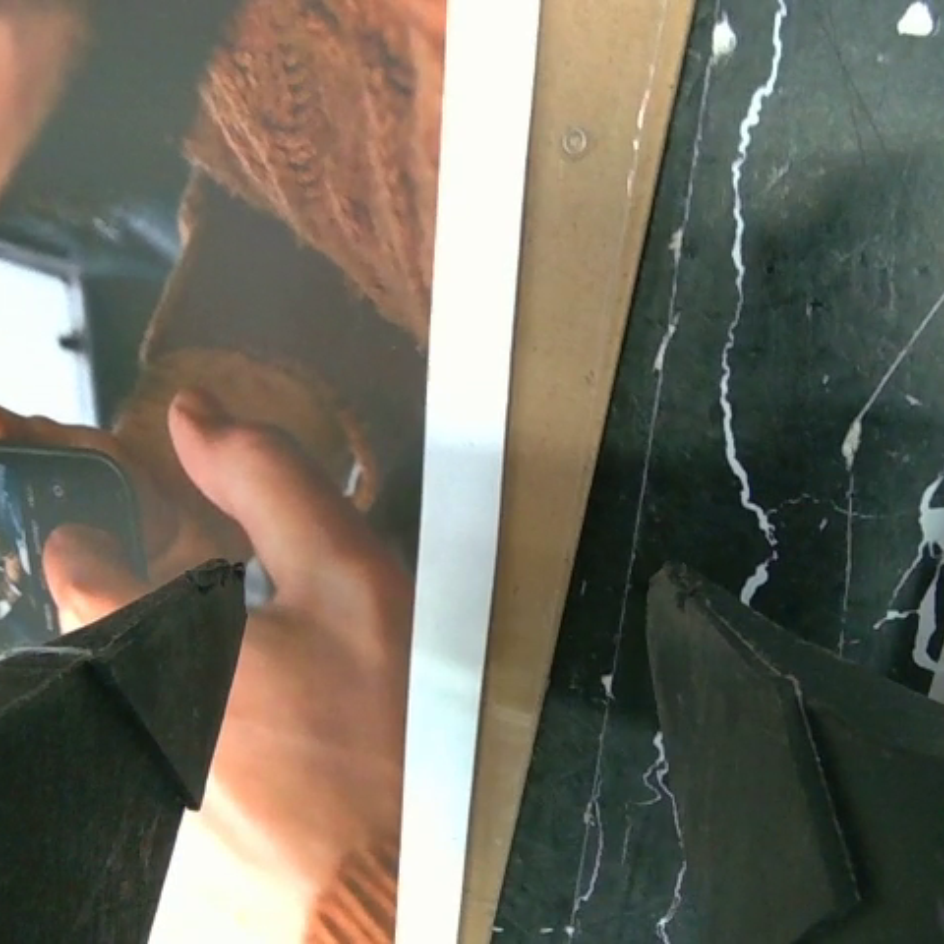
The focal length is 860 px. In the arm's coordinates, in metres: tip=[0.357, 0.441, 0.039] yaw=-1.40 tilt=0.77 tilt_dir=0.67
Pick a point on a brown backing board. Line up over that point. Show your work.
Brown backing board: pixel (612, 40)
Spot straight below the gripper: (476, 556)
Gap right in the picture ≈ 0.025 m
Gap up in the picture ≈ 0.088 m
Picture right, in the arm's axes = (cos(yaw), sin(yaw)) = (cos(-1.40), sin(-1.40)) = (0.170, -0.985)
Picture up, in the arm's axes = (-sin(yaw), cos(yaw)) = (0.985, 0.170)
Move = gap right · picture right + gap up · picture up = 0.025 · (0.170, -0.985) + 0.088 · (0.985, 0.170) = (0.091, -0.010) m
Goal = tip + move = (0.357, 0.441) + (0.091, -0.010) = (0.448, 0.431) m
Distance to move = √(0.091² + (-0.010)²) = 0.092 m
Lined up already (within 0.02 m)? 0.092 ≥ 0.02, so no
